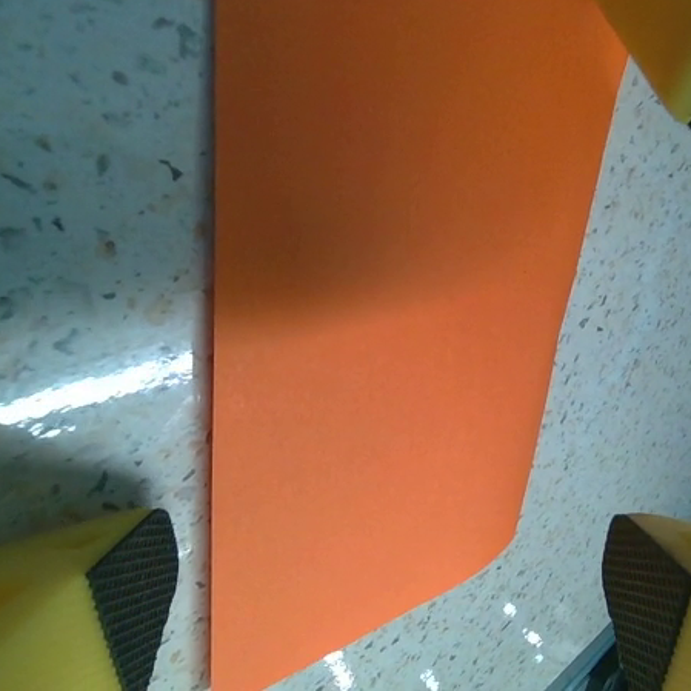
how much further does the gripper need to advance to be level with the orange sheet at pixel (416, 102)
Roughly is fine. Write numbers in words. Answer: four centimetres
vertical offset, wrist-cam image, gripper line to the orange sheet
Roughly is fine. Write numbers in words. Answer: six centimetres up
